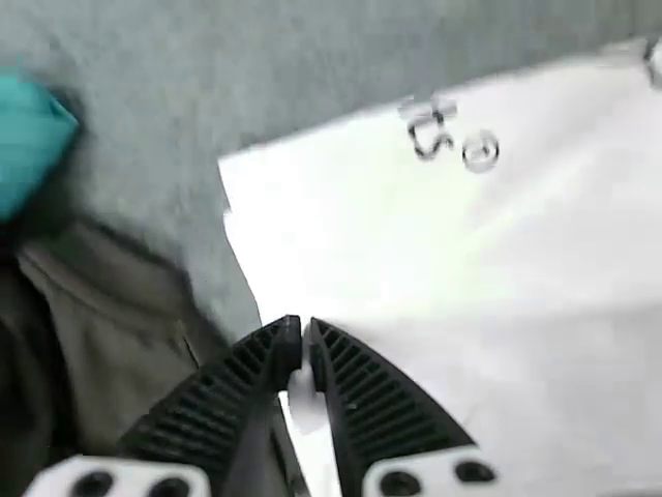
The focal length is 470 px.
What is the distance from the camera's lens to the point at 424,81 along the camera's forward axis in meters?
0.174

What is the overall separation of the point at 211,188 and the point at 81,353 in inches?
3.01

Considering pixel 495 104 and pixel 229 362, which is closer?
pixel 229 362

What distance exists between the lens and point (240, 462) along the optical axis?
8.5 cm

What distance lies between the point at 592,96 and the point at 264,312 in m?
0.143

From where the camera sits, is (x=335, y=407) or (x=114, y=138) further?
(x=114, y=138)

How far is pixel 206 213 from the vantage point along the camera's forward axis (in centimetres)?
18.7

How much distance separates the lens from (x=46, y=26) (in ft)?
0.594

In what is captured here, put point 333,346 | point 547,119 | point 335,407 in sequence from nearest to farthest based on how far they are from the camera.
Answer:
point 335,407, point 333,346, point 547,119

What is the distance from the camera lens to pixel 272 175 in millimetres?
181

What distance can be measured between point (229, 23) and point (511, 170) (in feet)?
0.384

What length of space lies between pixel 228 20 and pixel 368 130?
0.218 ft

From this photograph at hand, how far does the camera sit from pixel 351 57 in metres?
0.174

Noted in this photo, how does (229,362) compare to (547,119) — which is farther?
(547,119)

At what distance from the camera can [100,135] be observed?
0.608ft

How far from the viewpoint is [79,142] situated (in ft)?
0.611

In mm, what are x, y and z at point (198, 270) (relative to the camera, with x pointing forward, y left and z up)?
(191, 49, -10)

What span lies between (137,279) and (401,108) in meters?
0.118

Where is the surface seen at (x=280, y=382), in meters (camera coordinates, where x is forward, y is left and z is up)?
(0.119, 0.010, -0.035)

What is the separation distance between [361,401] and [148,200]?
12.7 centimetres

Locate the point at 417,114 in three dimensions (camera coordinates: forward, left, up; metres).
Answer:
(0.174, -0.036, 0.048)

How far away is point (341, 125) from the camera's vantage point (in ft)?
0.582

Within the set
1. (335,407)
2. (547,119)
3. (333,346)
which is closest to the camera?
(335,407)
